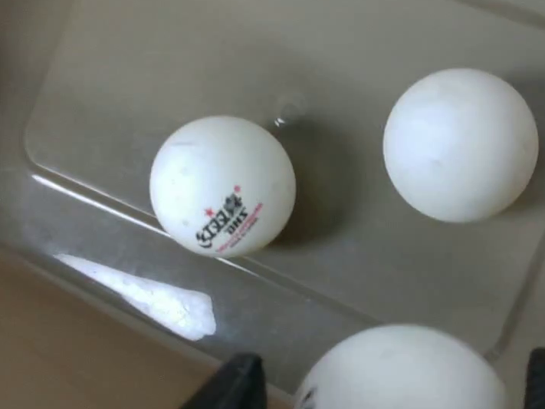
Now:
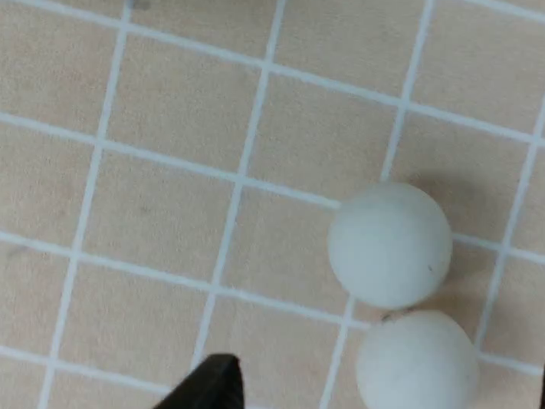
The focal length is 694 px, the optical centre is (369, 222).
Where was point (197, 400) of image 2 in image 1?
on the gripper
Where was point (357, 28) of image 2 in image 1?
out of view
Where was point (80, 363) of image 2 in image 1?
out of view
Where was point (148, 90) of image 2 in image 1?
out of view
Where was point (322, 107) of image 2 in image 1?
out of view
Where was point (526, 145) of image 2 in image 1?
out of view
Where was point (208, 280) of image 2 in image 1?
out of view
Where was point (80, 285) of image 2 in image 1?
out of view
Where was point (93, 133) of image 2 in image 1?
out of view
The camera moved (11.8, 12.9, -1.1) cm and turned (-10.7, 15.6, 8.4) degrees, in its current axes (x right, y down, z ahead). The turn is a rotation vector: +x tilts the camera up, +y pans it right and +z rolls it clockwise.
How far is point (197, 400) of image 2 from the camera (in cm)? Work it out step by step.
Match in image 1: it moves with the camera, so can't triangulate
Estimated depth ≈ 9.7 cm
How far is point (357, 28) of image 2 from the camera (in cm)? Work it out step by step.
Match in image 1: out of view, so can't triangulate
Estimated depth ≈ 23.0 cm
